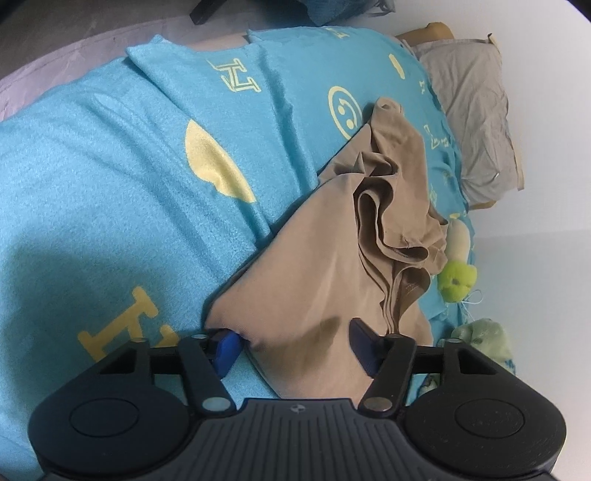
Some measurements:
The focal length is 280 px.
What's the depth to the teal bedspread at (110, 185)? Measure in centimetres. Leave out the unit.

11.1

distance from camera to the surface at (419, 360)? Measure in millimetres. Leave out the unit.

89

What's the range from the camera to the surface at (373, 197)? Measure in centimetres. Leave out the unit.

19.8

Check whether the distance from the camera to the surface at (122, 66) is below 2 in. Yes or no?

no

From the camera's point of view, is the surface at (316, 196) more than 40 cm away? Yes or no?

no

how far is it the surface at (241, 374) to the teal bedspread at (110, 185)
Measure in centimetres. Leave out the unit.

13.0

